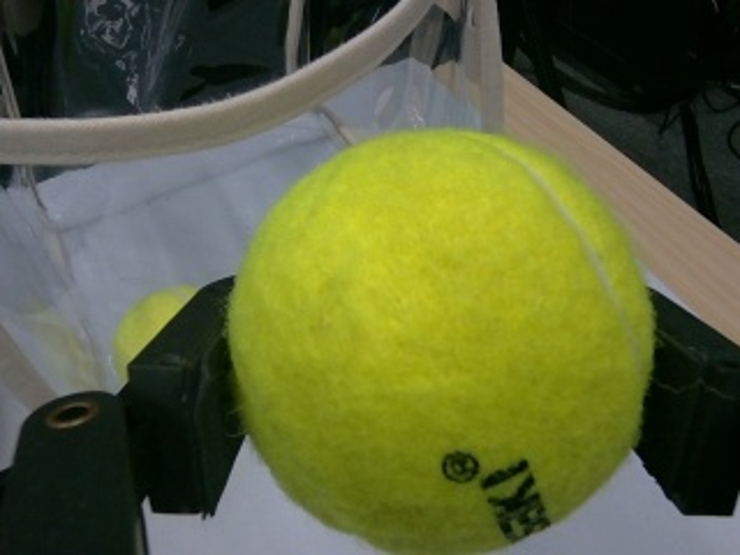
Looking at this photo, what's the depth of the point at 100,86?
29.2 cm or so.
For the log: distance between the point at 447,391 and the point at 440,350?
Close to 0.5 cm.
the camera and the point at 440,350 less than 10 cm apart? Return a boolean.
True
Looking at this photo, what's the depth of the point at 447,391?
Its depth is about 6.1 cm.
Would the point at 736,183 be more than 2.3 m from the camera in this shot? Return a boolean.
False
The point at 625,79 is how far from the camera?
That's 145.6 cm.
